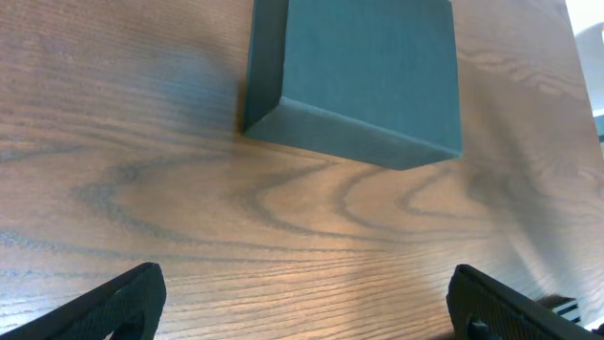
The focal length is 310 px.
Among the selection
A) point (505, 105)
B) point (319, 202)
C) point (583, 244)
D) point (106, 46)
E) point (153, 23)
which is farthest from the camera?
point (583, 244)

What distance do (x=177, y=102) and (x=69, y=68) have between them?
0.247 ft

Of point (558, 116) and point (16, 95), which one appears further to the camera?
point (558, 116)

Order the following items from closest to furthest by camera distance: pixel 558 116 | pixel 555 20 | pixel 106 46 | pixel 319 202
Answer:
pixel 106 46 → pixel 319 202 → pixel 558 116 → pixel 555 20

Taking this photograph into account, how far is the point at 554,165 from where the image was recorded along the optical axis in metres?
0.595

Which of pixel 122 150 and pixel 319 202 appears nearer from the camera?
pixel 122 150

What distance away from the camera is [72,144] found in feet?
0.702

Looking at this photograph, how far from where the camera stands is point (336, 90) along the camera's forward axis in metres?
0.231

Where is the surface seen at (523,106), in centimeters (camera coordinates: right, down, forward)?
(41.4, -11.9, 57.1)

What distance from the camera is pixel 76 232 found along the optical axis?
207mm

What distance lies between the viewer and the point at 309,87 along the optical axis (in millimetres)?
219

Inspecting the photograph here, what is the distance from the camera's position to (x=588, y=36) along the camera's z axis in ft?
3.138

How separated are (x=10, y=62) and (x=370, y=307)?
357 mm

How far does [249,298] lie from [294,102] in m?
0.164

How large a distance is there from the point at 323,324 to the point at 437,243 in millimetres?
186

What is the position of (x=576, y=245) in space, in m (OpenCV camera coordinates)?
(0.526, 0.145, 0.583)

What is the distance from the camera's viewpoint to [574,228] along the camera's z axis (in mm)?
591

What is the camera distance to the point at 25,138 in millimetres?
202

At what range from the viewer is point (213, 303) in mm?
242

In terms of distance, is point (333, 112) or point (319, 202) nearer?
point (333, 112)

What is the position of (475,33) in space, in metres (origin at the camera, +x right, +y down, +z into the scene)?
(0.299, -0.234, 0.526)

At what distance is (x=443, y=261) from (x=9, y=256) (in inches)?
16.15

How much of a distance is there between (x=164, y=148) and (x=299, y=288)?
0.550 ft
